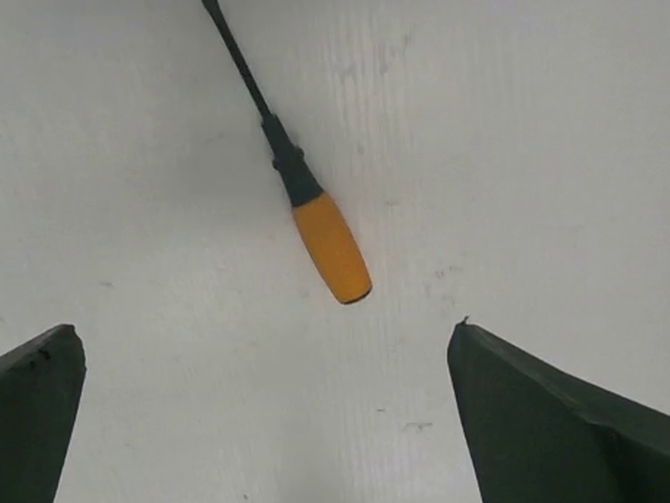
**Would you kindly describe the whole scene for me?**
The camera is looking at a pale surface with faint streaks and a few small marks on it. A tool with an orange and dark handle and a thin dark shaft lies on it at an angle, running off towards the top edge of the view. Two dark gripper fingers reach in from the lower left and lower right corners.

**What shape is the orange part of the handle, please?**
Rounded and elongated, like a slim barrel.

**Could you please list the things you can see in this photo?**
There is a screwdriver on a pale surface, with two dark gripper fingers at the lower edges.

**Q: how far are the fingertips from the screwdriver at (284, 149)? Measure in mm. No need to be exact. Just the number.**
163

